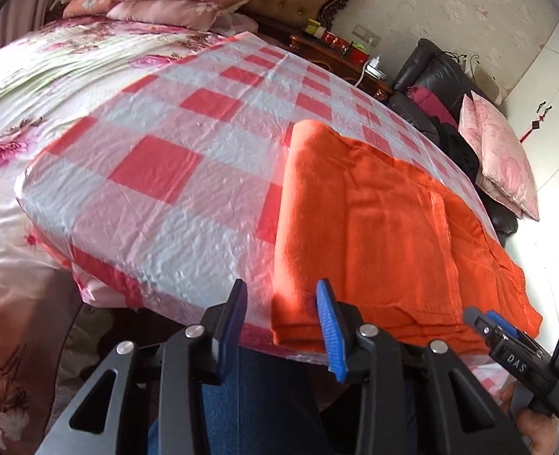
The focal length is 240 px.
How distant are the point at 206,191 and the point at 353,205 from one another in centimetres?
11.9

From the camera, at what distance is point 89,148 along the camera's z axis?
135 millimetres

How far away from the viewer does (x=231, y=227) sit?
5.96 inches

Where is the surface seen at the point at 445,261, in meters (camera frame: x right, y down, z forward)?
(0.183, 0.038, 0.216)

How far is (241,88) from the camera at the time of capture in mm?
265

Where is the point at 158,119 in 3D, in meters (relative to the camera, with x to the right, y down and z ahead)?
(-0.110, -0.097, 0.180)

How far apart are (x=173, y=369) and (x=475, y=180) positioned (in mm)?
1113

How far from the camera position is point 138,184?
0.140 m

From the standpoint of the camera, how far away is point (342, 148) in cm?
22.5

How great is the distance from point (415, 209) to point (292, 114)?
0.604 ft

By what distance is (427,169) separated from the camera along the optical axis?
39.1cm

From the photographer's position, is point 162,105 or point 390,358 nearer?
point 390,358

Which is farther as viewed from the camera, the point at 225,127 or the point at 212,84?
the point at 212,84

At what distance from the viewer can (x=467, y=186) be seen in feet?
1.733

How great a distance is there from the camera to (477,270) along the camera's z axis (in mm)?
247

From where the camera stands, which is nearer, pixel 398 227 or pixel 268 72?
pixel 398 227

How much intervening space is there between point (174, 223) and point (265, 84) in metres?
0.262

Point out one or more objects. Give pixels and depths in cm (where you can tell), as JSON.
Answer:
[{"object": "sheet", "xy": [149, 174], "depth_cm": 14.7}, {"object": "pants", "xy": [380, 224], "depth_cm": 19.8}, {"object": "flowered cover", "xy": [32, 88]}]
